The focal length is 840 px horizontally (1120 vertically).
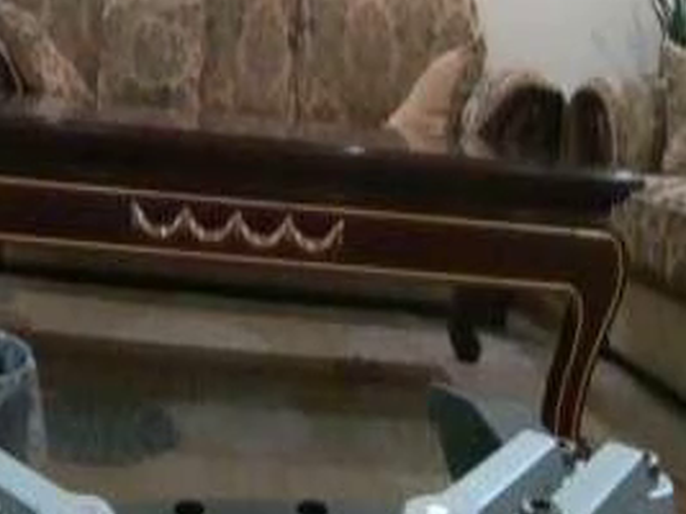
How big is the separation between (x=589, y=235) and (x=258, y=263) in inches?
27.53

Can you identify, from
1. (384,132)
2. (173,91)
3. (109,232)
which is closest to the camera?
(109,232)

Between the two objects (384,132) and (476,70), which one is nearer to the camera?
(384,132)

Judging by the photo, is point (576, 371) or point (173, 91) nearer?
point (576, 371)

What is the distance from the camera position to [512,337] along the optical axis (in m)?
2.903

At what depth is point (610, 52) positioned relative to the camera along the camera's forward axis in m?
3.964

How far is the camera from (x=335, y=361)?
2.453m

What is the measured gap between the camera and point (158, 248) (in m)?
1.721

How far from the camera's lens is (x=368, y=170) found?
1768 mm

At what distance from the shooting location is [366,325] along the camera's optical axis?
2851mm

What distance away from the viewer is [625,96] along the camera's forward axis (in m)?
2.720

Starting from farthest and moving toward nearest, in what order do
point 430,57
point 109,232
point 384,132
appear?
point 430,57 → point 384,132 → point 109,232

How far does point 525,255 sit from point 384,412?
47.3 cm

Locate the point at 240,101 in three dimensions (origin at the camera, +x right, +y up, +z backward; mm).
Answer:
(-417, 474, -3340)

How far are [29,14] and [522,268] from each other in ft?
6.485

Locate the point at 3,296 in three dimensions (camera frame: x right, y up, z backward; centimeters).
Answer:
(-108.5, -10.2, -256.1)

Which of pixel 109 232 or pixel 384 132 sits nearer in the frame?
pixel 109 232

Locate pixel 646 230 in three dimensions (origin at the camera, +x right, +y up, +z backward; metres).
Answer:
(0.802, 0.066, -2.445)

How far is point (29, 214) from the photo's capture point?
166.7cm

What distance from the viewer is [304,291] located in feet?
9.394

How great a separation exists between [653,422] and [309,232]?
1.025 meters

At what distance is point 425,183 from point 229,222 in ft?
1.353

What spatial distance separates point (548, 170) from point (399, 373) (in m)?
0.722
